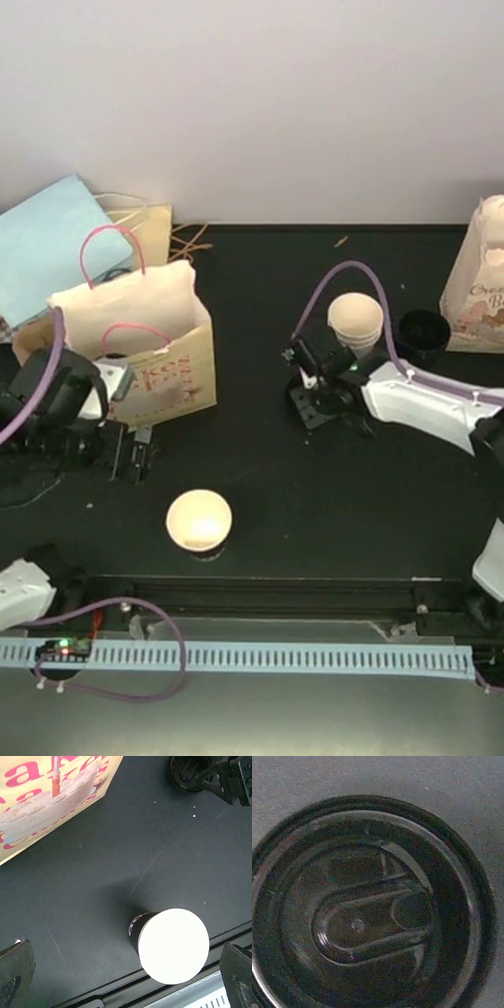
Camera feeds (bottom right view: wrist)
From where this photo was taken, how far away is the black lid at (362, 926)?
That's 13.5cm.
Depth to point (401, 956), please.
Approximately 14.0cm.
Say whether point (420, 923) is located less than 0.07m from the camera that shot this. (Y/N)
N
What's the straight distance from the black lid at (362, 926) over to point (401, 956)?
Close to 2.0cm.
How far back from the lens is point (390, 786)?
The depth is 14.7cm.
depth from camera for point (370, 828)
12.8cm from the camera.
